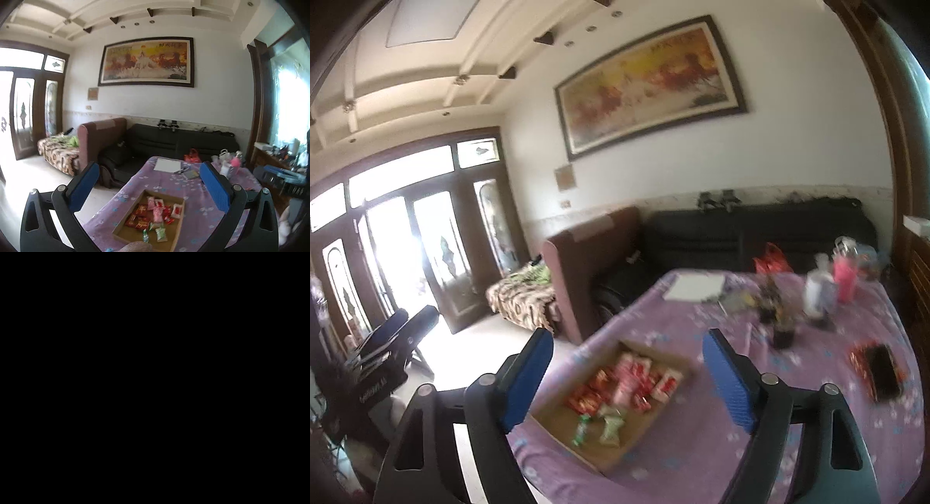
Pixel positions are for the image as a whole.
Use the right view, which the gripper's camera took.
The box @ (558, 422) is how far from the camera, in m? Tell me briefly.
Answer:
Depth: 0.41 meters.
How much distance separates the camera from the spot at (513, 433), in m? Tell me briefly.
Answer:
Looks like 0.37 meters.
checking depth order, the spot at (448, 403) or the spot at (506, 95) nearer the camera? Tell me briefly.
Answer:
The nearer one is the spot at (448, 403).
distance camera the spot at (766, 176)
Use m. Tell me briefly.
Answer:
Roughly 1.48 meters from the viewpoint.
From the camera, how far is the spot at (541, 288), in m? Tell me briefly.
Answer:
About 2.16 meters.
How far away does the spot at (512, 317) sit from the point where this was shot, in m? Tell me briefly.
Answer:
2.29 meters from the camera.
